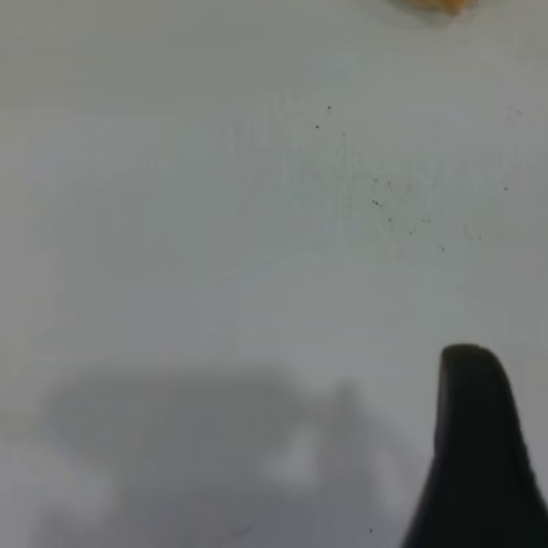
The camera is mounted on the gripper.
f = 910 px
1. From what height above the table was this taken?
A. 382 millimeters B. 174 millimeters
A. 382 millimeters
